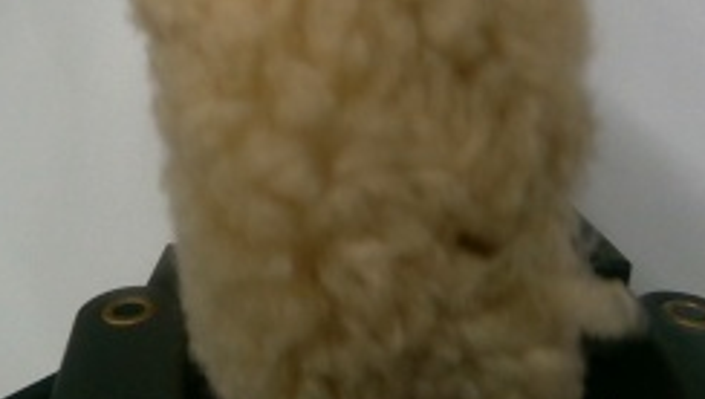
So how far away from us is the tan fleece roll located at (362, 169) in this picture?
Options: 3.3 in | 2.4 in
2.4 in
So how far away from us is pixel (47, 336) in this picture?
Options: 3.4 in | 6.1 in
6.1 in
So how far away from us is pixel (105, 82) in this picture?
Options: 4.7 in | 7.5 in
7.5 in
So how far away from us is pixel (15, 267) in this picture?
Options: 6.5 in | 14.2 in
6.5 in
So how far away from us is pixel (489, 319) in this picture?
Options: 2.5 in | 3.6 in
2.5 in
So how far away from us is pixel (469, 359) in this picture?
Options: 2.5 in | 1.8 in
2.5 in
